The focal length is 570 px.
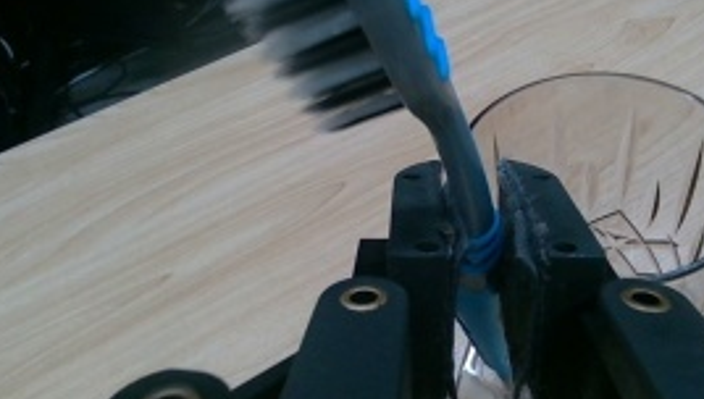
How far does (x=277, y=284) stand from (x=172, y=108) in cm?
17.9

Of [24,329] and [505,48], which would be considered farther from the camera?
[505,48]

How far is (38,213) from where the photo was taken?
352 millimetres

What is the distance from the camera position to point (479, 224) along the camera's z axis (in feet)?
0.305

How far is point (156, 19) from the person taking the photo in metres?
1.560

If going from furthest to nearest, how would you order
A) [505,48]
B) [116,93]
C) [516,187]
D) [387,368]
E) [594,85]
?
[116,93] → [505,48] → [594,85] → [516,187] → [387,368]

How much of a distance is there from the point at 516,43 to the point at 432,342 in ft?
1.030

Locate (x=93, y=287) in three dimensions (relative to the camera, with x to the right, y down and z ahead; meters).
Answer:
(-0.128, 0.044, 0.302)

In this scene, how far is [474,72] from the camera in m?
0.344

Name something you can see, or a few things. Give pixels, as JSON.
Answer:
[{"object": "glass", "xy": [647, 190]}, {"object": "toothbrush", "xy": [416, 61]}]

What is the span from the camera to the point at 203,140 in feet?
1.191

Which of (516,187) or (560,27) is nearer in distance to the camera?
(516,187)

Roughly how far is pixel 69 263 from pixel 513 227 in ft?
0.942

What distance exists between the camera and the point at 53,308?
299mm

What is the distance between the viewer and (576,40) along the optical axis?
1.120 ft

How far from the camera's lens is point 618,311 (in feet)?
0.220

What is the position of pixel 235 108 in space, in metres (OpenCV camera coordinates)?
(-0.074, -0.059, 0.378)

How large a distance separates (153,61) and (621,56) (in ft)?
5.552
